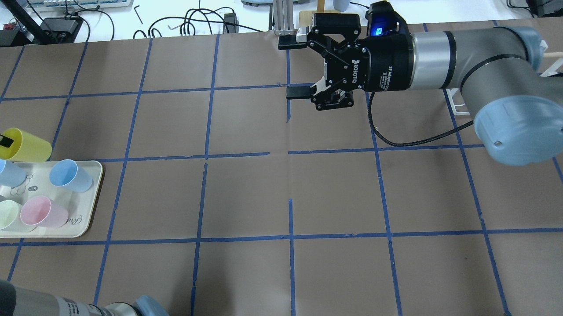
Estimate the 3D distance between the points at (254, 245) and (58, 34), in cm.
117.6
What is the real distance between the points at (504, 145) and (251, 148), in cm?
66.7
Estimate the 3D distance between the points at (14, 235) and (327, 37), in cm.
94.7
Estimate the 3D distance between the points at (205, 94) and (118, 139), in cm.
29.8
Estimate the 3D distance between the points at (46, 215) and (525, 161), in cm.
96.6
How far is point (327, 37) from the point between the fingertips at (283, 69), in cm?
7.6
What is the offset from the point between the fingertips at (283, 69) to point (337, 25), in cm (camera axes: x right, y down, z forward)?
6.5, -3.1, -7.4
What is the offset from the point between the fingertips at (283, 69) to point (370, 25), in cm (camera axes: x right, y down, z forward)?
13.0, -7.1, 1.8
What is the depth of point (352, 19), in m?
0.377
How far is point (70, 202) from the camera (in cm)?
85.7
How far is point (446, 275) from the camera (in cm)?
72.7
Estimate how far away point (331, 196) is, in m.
0.827
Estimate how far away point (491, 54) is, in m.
0.359
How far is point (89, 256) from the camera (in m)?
0.796
